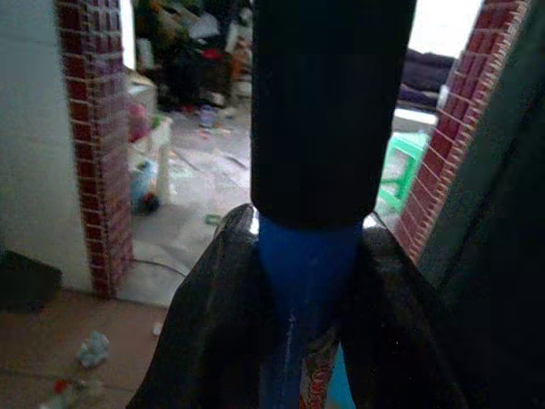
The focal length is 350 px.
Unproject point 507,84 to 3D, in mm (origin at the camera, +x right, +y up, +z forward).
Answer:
(481, 235, 710)

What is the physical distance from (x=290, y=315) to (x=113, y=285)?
111.7 centimetres

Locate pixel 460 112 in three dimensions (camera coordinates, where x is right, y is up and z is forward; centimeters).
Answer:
(45.1, 21.0, 83.4)

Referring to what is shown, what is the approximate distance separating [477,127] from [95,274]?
1.076m

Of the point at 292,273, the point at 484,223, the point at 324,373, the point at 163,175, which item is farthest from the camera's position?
the point at 163,175

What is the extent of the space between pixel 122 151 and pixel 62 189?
18.1cm

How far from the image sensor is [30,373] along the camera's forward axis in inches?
33.79

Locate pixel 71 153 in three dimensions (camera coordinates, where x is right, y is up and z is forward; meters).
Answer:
(-0.503, 0.115, 0.862)

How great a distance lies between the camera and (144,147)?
1186mm

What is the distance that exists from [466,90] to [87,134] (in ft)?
2.975

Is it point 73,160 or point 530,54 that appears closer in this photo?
point 530,54

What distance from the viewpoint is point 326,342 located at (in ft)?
0.258

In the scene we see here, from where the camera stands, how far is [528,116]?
0.730 m

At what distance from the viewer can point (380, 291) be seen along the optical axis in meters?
0.064

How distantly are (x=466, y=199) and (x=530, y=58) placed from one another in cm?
31.8

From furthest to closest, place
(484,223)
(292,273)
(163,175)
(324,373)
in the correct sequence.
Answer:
(163,175) → (484,223) → (324,373) → (292,273)

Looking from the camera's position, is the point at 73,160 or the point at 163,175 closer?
the point at 73,160

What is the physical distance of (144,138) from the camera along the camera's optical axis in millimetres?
1166

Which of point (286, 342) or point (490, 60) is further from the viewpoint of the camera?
point (490, 60)

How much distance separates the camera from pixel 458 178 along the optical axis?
815 mm

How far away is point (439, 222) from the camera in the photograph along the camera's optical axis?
2.865 ft

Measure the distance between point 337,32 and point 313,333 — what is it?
6.4 cm

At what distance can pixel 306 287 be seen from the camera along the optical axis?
66mm
